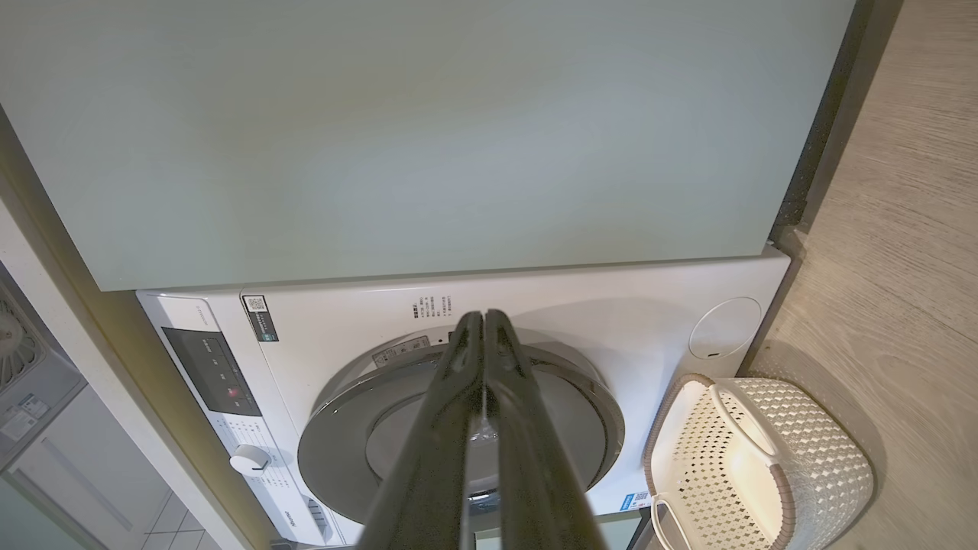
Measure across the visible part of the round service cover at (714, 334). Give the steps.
Real size ≈ 11.1 cm
Edge pixels: (689, 349), (761, 308)
Size in the image = √((761 - 689)² + (349 - 308)²) = 83 px
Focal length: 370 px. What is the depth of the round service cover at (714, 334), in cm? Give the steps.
Depth = focal length × real size / size in the image = 370 × 11.1 / 83 = 49.5 cm
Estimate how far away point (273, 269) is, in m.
0.390
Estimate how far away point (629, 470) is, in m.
0.675
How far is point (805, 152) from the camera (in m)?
0.432
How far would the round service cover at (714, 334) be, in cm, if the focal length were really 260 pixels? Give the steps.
Depth = focal length × real size / size in the image = 260 × 11.1 / 83 = 34.8 cm
